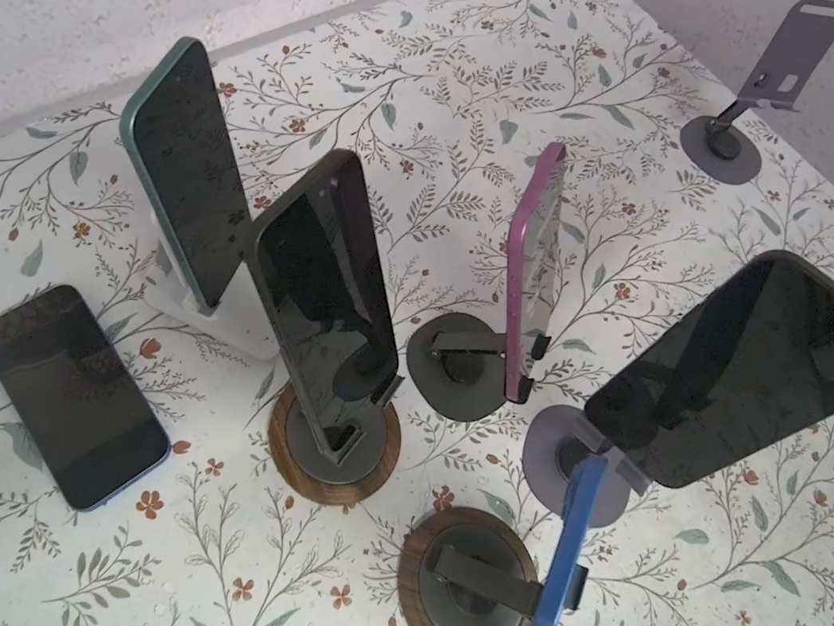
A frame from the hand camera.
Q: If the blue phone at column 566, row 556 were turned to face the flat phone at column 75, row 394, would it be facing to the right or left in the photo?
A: left
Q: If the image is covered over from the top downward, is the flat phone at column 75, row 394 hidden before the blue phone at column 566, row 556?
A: yes
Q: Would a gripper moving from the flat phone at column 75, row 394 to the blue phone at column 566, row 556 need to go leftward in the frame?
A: no
